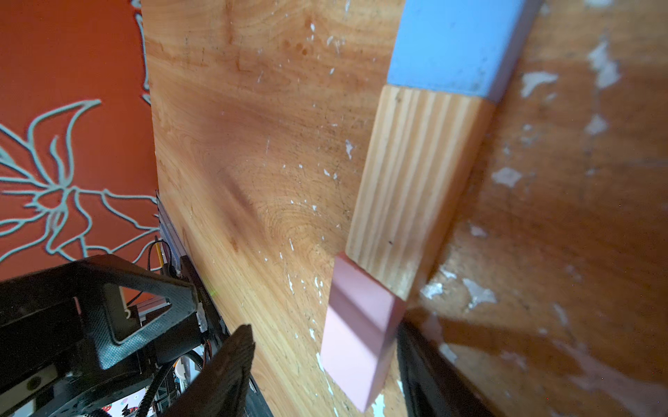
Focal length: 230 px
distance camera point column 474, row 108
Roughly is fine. around 6 centimeters
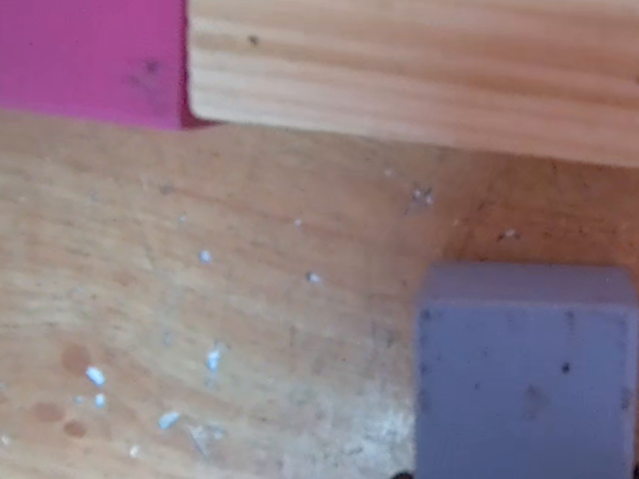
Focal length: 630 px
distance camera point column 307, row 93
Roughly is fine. around 8 centimeters
